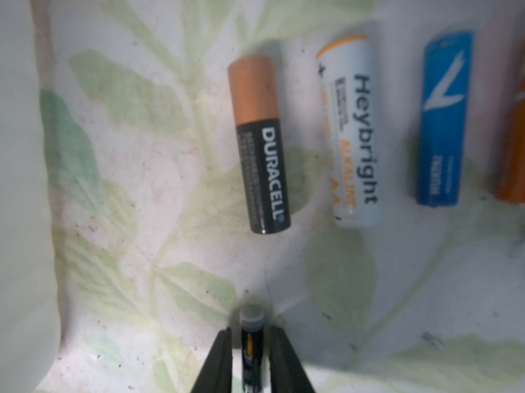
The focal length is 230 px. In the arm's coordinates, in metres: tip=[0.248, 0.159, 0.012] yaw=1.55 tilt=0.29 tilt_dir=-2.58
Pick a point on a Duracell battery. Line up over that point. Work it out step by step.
Duracell battery: pixel (272, 191)
Where the gripper would land: (244, 336)
Error right in the picture ≈ 0.010 m
Error up in the picture ≈ 0.059 m
Picture right, in the arm's axes = (cos(yaw), sin(yaw)) = (cos(1.55), sin(1.55)) = (0.021, 1.000)
Picture up, in the arm's axes = (-sin(yaw), cos(yaw)) = (-1.000, 0.021)
Move = error right · picture right + error up · picture up = 0.010 · (0.021, 1.000) + 0.059 · (-1.000, 0.021) = (-0.059, 0.011) m
Goal = tip + move = (0.248, 0.159) + (-0.059, 0.011) = (0.189, 0.170) m
Length of the move = √((-0.059)² + 0.011²) = 0.060 m
Lined up before moving (within 0.02 m)? 0.060 ≥ 0.02, so no
